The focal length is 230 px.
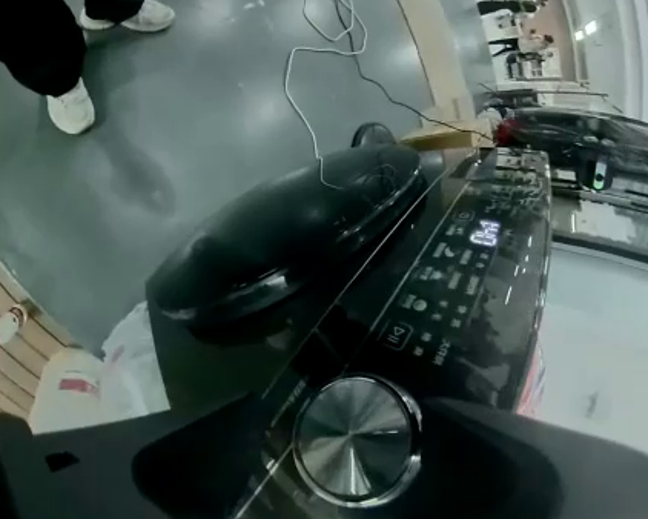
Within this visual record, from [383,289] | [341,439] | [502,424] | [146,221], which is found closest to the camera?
[502,424]

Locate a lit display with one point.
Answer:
[484,232]

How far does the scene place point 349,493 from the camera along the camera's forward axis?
0.063 m

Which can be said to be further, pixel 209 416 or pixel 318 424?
pixel 318 424

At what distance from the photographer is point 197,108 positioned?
0.465m

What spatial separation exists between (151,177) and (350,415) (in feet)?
1.852

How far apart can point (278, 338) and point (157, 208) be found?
47.6cm

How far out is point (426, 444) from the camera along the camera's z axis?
0.062 metres

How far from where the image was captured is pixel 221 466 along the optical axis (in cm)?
5.6

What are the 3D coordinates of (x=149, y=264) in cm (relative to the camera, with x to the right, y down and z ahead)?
(-37.1, 0.4, 43.7)

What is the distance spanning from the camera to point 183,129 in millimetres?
455

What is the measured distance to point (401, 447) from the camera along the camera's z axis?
0.067m

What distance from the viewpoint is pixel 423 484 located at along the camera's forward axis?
0.179ft

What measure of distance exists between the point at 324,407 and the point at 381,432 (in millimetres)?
26

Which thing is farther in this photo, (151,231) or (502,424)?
(151,231)

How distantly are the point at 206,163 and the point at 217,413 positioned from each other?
571 mm

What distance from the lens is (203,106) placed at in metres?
0.474

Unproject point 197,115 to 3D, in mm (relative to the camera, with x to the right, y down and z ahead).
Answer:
(-294, -336, 469)
